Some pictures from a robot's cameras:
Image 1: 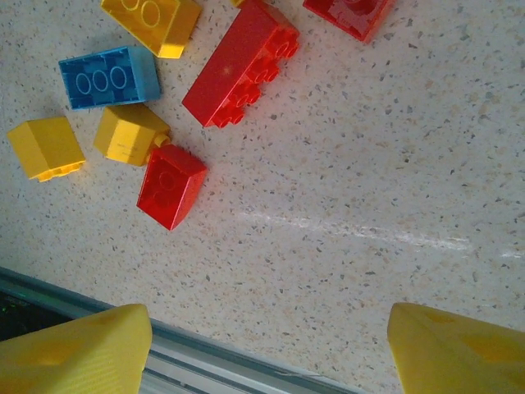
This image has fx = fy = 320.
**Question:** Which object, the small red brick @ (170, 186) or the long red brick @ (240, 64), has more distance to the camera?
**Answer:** small red brick

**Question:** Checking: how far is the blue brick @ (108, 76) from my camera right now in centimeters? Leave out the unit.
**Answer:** 20.0

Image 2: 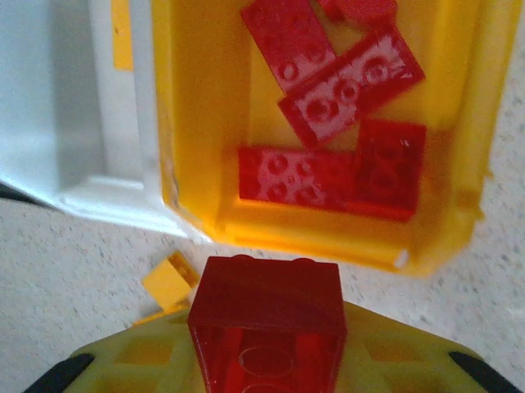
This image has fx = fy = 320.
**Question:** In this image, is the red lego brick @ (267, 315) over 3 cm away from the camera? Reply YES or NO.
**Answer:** YES.

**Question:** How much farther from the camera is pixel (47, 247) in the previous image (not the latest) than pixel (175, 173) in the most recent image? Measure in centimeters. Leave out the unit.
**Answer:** 19.9

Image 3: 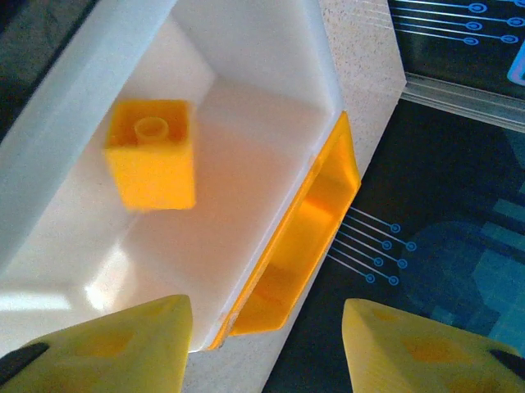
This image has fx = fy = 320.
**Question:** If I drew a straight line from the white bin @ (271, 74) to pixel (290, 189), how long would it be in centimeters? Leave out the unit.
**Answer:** 5.5

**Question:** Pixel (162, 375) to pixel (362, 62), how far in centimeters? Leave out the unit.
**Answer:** 38.5

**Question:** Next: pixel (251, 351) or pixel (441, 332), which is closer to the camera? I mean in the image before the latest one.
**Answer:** pixel (251, 351)

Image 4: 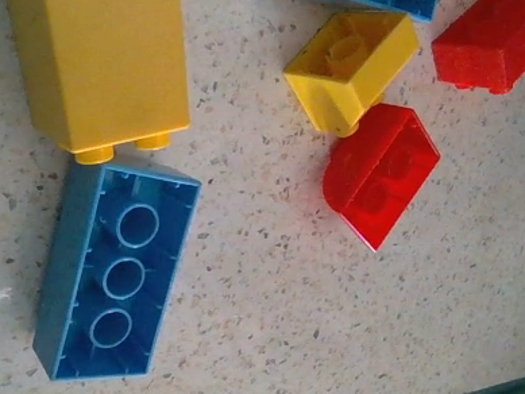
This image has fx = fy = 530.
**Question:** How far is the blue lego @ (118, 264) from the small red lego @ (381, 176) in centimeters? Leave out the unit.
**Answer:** 10.7

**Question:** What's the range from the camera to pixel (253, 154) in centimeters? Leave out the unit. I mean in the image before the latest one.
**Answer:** 16.7

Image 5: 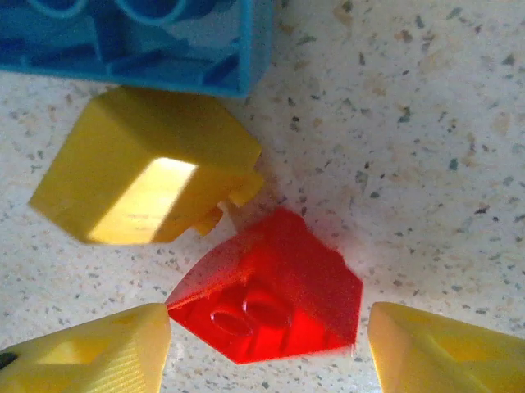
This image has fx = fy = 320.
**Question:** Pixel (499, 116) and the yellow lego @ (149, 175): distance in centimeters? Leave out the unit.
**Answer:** 7.1

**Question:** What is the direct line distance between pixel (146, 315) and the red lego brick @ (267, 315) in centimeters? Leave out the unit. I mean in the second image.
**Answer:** 25.6

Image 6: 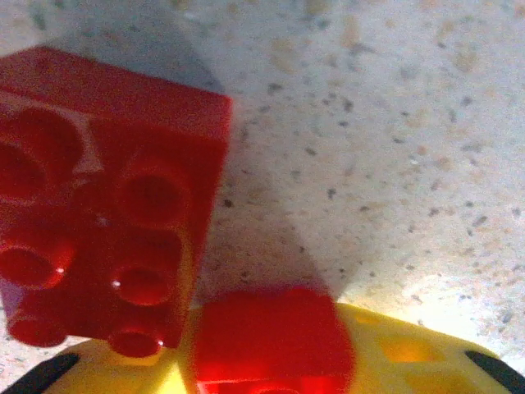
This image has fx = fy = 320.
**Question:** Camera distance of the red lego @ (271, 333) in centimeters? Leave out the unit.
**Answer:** 7.1

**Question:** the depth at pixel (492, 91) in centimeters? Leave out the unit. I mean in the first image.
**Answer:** 14.2

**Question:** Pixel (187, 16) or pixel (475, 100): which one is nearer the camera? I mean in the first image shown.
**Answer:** pixel (475, 100)

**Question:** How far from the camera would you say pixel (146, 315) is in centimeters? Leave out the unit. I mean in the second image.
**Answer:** 28.7

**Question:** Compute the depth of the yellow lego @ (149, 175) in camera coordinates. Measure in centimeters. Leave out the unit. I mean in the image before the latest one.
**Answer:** 5.5

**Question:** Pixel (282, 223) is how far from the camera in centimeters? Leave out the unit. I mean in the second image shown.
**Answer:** 16.9

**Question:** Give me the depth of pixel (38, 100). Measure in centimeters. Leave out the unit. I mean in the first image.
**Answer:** 26.4

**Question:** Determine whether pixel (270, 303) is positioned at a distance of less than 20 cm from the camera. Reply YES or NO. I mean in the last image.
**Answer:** YES.

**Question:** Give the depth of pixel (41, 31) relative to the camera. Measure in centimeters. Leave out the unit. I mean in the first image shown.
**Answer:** 23.7

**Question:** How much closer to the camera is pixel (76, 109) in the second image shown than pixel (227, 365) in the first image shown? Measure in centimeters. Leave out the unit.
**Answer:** 7.2

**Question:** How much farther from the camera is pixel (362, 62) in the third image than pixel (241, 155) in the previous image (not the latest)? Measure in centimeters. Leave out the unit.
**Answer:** 30.0

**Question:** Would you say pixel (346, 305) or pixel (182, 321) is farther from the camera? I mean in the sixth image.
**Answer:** pixel (346, 305)

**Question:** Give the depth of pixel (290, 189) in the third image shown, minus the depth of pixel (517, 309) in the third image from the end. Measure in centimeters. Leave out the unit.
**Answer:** -21.9

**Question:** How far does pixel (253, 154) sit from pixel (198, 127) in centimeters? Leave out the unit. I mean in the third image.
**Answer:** 4.2

